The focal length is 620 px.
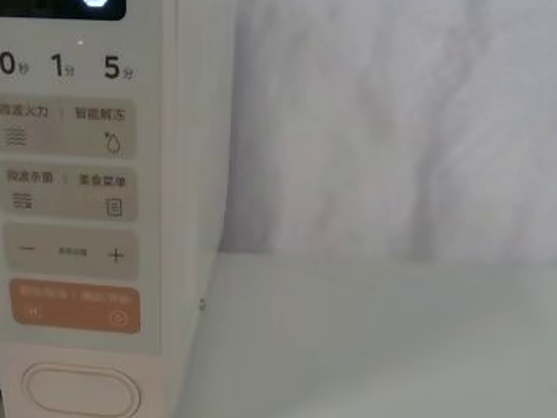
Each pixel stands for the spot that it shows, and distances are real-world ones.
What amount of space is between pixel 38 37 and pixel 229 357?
236 mm

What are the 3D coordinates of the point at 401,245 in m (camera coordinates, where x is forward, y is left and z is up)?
(0.632, -0.120, -0.037)

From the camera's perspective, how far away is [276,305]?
18.14 inches

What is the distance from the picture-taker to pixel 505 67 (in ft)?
1.912

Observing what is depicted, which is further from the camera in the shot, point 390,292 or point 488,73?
point 488,73

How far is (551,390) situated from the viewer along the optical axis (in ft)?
1.285

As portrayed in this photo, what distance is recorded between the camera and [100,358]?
270 mm

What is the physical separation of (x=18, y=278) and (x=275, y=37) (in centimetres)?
37.0

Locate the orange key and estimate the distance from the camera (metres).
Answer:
[74, 309], 0.261 metres

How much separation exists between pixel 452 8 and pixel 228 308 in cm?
32.2

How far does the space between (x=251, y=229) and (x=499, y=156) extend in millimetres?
238

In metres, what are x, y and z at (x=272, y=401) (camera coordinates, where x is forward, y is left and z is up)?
(0.353, 0.003, -0.111)

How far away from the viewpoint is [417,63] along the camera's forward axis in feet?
1.899

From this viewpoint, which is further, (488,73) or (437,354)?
(488,73)

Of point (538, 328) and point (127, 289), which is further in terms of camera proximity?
point (538, 328)

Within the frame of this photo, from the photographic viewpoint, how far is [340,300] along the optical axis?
0.479 metres

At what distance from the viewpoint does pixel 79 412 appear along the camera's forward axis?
281 millimetres

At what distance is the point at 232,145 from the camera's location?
1.931 ft
